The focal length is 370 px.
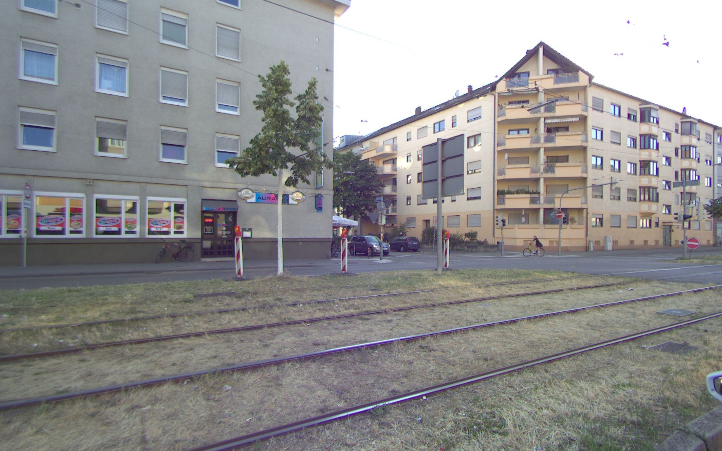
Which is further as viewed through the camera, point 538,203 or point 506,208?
point 506,208

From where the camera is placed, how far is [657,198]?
43215 mm

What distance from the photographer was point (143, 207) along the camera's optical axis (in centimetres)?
1738

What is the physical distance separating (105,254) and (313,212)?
10.2 meters

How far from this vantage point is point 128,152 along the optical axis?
1709 cm

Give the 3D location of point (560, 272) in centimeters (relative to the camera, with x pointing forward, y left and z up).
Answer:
(1244, -671, -152)

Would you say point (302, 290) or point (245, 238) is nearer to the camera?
point (302, 290)

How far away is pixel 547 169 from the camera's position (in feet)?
114

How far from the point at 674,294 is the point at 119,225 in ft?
66.4

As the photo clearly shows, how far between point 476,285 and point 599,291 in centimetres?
285

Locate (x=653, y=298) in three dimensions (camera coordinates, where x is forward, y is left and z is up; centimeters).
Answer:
(809, -641, -154)

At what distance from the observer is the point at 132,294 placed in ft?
24.5

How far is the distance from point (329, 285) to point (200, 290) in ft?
9.46

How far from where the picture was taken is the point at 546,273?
11943 millimetres

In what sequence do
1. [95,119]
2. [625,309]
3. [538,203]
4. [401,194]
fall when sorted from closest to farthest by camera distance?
[625,309]
[95,119]
[538,203]
[401,194]

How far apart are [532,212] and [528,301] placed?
32709mm

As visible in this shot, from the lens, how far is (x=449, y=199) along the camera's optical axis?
43094 mm

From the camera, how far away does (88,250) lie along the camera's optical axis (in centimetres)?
1636

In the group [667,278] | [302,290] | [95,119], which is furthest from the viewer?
[95,119]

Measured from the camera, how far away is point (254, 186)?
65.7ft

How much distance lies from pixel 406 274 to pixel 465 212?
104 feet

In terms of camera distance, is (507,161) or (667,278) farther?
(507,161)

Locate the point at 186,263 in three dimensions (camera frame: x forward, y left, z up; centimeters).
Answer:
(1634, 763, -161)
